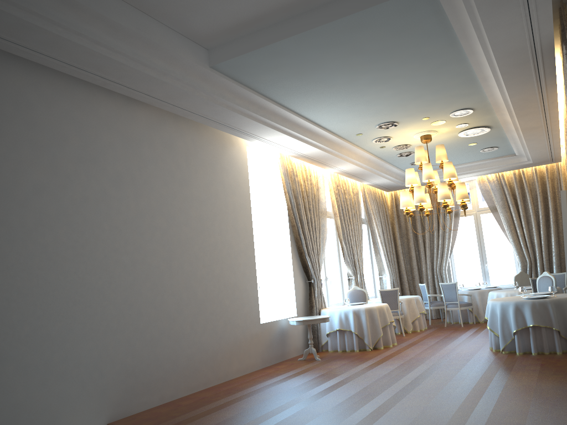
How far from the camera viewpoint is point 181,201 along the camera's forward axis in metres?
7.43

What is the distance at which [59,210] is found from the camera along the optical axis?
5597 millimetres

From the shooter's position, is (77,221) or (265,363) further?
(265,363)

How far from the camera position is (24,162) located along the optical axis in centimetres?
531

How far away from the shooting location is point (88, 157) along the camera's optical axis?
6.06m

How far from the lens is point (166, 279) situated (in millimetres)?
6911

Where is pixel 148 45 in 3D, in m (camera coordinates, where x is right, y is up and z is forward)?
(-1.55, 1.92, 5.63)

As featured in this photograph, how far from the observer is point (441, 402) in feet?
17.6

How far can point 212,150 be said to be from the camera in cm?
833

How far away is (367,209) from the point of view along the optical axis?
47.1ft

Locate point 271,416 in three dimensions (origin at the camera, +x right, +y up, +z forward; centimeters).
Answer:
(-14, -225, 539)

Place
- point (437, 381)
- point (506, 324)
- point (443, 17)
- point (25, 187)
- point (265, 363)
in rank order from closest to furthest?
point (25, 187), point (443, 17), point (437, 381), point (506, 324), point (265, 363)

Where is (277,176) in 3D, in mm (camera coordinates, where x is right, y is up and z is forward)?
(-124, 774, 10479)

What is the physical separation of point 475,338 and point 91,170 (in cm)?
794

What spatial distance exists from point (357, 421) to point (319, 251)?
602 centimetres

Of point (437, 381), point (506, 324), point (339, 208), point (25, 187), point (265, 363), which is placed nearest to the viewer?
point (25, 187)

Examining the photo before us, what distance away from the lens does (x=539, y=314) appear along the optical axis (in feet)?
25.2

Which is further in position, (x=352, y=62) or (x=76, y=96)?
(x=352, y=62)

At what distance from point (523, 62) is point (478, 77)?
3.15ft

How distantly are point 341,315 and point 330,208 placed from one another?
369 cm

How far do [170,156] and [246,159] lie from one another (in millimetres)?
2110

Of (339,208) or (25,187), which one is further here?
(339,208)

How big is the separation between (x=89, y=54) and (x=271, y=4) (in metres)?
2.08
